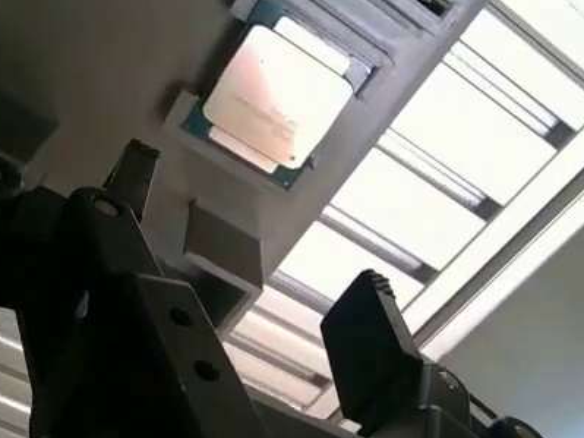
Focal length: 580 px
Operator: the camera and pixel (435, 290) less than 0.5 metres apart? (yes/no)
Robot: yes
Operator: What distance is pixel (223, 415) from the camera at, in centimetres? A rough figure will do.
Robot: 7 centimetres
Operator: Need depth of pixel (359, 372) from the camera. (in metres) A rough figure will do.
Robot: 0.13 metres
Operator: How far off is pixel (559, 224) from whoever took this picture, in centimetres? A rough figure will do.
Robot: 26 centimetres
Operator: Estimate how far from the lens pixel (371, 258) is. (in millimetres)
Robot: 266 millimetres
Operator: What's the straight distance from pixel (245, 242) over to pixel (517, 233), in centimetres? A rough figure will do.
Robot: 12 centimetres
